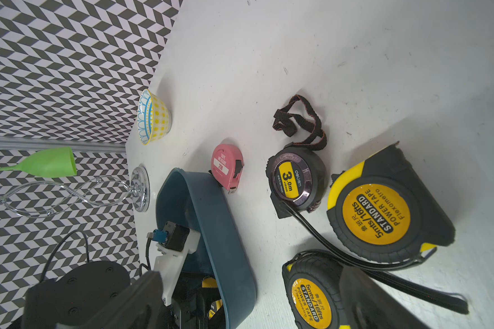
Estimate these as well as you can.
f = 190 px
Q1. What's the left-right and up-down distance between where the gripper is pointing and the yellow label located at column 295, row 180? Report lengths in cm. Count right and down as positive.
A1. (+5.0, +0.0)

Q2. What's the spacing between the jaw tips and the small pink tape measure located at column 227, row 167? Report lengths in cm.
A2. 18.3

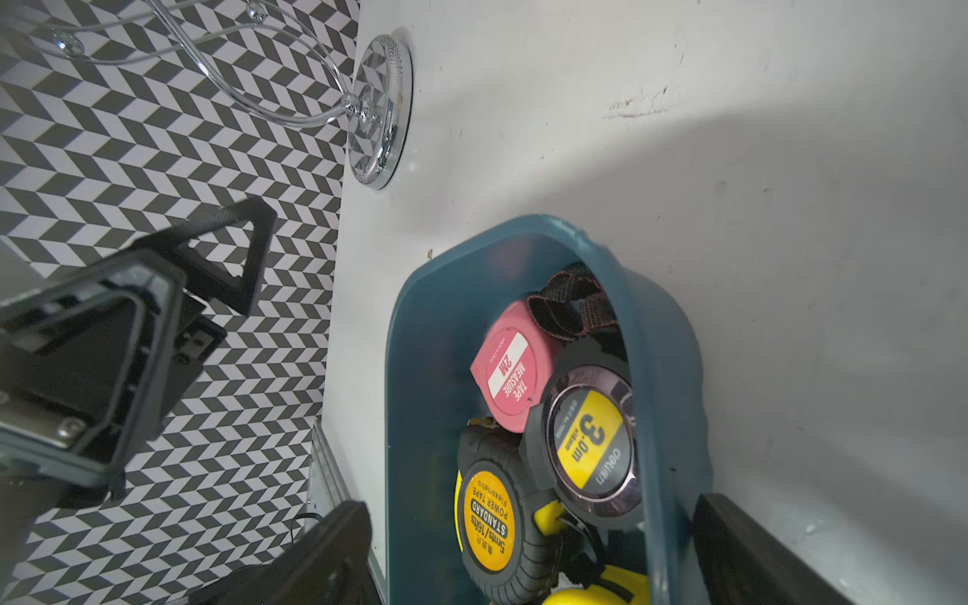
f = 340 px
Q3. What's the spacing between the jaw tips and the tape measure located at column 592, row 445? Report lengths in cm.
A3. 4.1

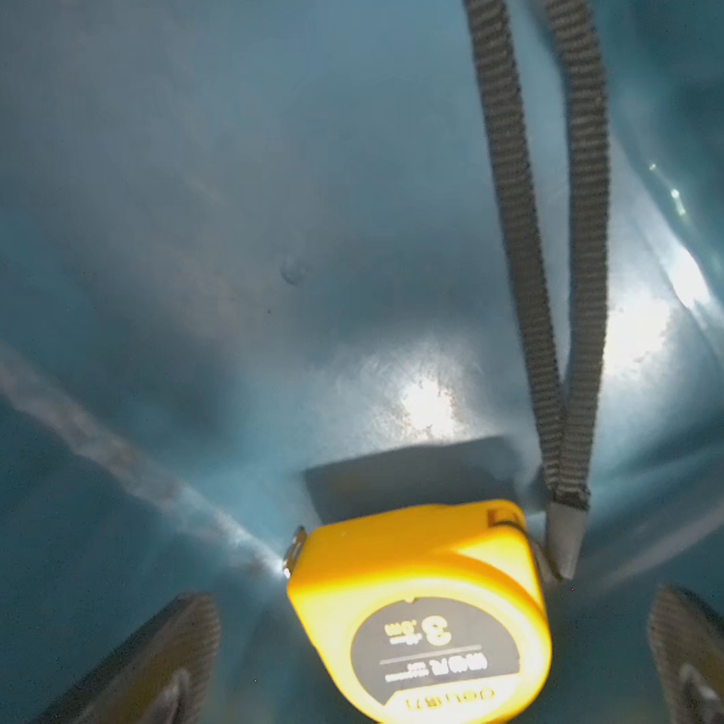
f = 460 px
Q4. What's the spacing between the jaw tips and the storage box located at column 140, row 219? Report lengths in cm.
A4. 9.3

